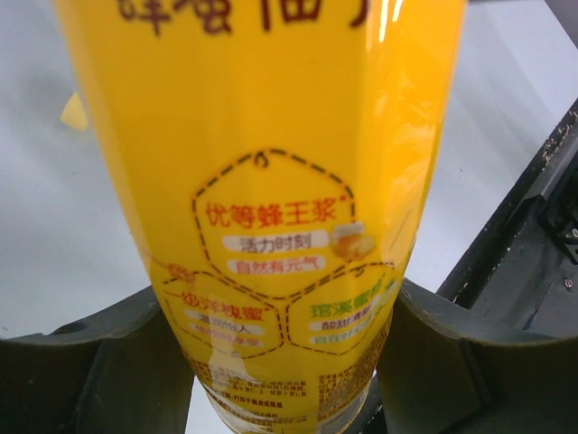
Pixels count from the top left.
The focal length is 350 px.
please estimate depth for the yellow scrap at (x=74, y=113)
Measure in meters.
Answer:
0.21 m
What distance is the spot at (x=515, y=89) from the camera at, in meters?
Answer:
0.43 m
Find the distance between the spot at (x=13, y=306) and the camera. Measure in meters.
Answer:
0.18 m
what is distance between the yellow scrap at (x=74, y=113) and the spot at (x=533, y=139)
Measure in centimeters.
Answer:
47 cm
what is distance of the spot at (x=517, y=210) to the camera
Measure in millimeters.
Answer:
383 mm
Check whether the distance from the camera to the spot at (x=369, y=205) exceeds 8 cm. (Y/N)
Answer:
N
